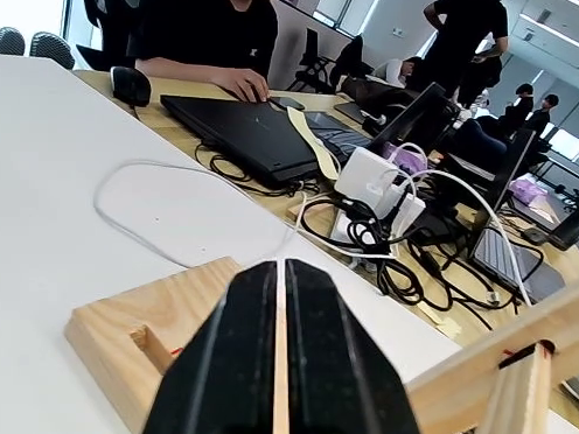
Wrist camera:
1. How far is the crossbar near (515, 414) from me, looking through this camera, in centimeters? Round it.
8
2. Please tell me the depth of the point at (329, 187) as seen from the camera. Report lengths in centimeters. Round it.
66
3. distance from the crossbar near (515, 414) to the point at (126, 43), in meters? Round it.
1.25
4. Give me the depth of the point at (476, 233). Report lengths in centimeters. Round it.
68
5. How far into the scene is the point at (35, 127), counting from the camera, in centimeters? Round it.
39
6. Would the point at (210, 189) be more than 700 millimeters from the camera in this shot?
nope
